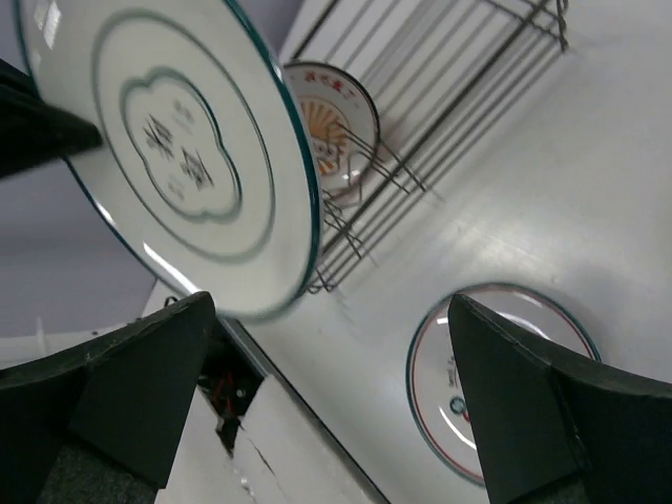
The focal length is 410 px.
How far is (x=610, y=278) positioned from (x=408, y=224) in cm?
21.1

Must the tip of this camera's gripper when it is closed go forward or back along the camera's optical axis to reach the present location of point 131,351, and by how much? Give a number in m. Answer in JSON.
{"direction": "back", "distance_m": 0.055}

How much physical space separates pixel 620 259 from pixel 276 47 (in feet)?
2.273

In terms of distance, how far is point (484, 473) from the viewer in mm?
112

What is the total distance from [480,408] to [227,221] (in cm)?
12.6

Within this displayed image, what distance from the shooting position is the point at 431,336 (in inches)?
16.37

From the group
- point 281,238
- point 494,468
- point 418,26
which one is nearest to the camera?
point 494,468

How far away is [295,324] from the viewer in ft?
1.867

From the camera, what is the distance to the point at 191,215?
0.660 feet

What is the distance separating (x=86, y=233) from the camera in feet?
2.375

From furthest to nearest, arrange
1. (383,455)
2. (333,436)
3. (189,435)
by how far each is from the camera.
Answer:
(189,435), (333,436), (383,455)

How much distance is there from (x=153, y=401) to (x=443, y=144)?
1.417 feet

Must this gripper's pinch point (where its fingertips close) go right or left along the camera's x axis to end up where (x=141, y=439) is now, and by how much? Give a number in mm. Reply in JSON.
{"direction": "left", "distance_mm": 43}

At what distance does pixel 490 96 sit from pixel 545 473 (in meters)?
0.440

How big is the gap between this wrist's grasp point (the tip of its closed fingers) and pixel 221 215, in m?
0.069

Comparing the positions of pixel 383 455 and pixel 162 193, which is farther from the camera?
pixel 383 455

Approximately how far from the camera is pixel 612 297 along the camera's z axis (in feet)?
1.095

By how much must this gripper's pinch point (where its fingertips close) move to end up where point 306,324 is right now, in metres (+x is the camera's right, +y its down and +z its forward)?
(-0.047, 0.083, 0.407)

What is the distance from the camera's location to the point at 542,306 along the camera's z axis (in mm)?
357

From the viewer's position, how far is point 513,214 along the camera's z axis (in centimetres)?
40.3

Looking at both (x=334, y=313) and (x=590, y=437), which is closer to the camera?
(x=590, y=437)

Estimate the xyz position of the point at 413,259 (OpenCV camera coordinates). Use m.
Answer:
(0.077, 0.012, 0.467)

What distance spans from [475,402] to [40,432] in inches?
4.06

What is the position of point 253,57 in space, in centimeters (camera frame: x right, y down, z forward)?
(-2.7, -5.6, 11.9)

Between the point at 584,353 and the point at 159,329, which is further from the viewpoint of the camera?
the point at 584,353

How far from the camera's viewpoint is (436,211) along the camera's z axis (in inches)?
18.16

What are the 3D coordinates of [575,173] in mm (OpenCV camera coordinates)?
(210, -69, 373)
